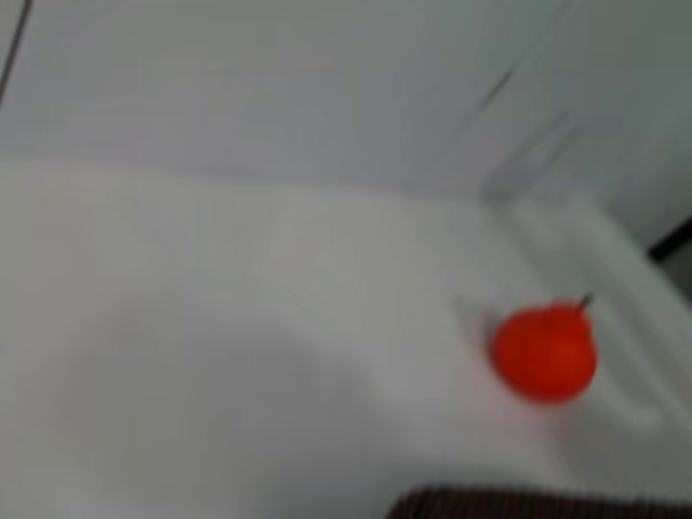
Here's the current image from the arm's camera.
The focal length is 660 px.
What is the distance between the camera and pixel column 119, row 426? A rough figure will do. about 35 cm
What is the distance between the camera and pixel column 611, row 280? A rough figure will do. about 69 cm
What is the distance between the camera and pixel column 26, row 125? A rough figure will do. about 43 cm
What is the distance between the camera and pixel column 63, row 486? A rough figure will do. about 32 cm
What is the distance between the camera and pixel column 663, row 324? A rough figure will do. about 66 cm
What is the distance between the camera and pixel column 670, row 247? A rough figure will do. about 91 cm
